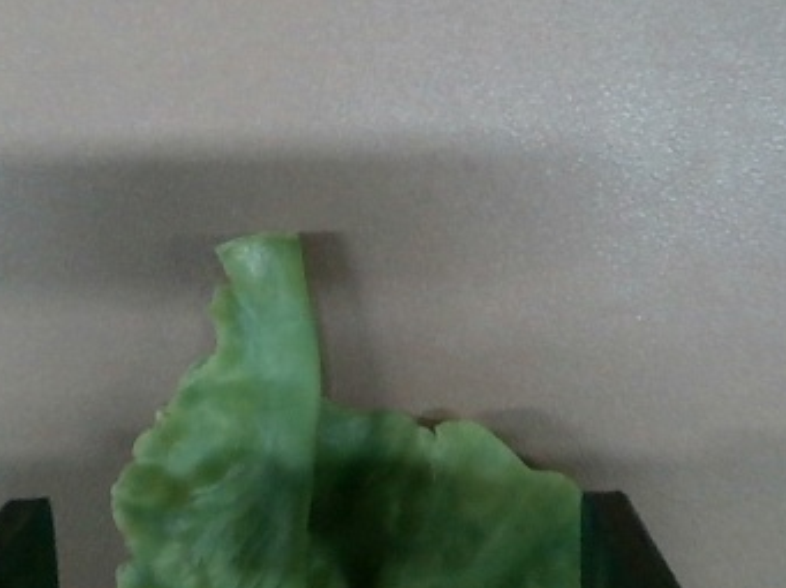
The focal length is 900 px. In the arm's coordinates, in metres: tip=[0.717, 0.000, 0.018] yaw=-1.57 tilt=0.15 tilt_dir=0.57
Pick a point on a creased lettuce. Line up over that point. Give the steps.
Creased lettuce: pixel (374, 573)
Spot straight below the gripper: (333, 474)
Error right in the picture ≈ 0.009 m
Error up in the picture ≈ -0.020 m
Picture right, in the arm's axes = (cos(yaw), sin(yaw)) = (cos(-1.57), sin(-1.57)) = (0.001, -1.000)
Picture up, in the arm's axes = (-sin(yaw), cos(yaw)) = (1.000, 0.001)
Move = error right × picture right + error up × picture up = 0.009 × (0.001, -1.000) + (-0.020) × (1.000, 0.001) = (-0.020, -0.009) m
New position = tip + move = (0.717, 0.000) + (-0.020, -0.009) = (0.697, -0.009) m
Length of the move = √((-0.020)² + (-0.009)²) = 0.022 m
Lined up before the move (within 0.02 m)? 0.022 ≥ 0.02, so no
